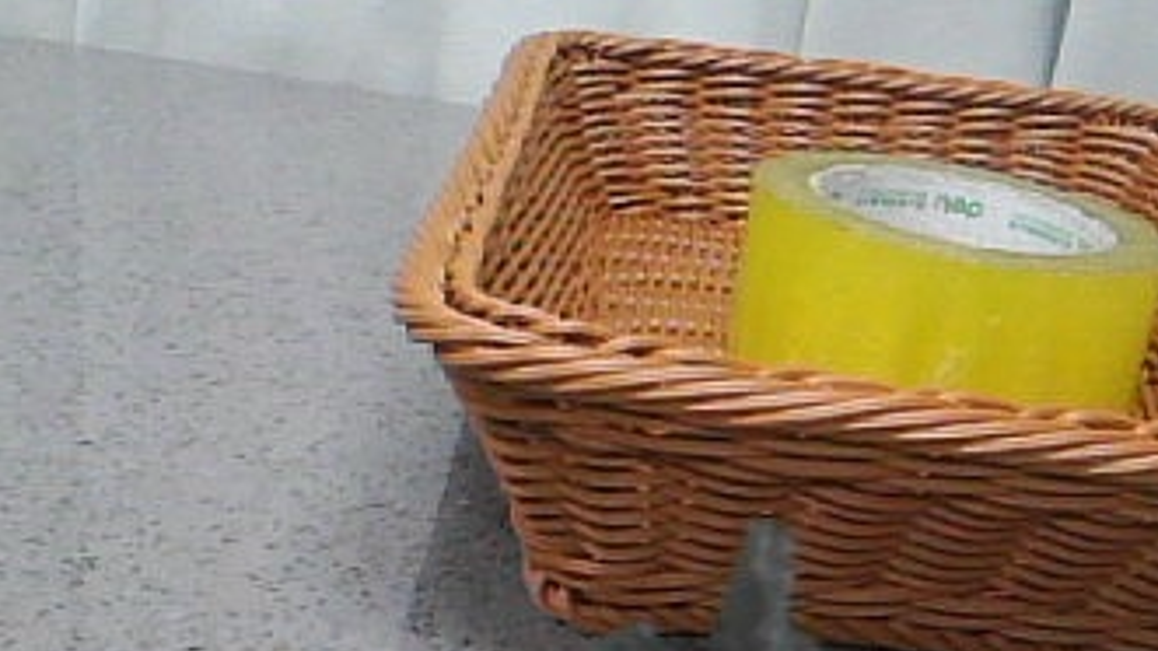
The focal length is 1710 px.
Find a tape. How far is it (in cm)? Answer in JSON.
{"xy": [911, 271], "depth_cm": 40.3}
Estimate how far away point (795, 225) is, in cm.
42.1
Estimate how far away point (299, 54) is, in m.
0.768
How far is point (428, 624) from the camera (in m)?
0.333
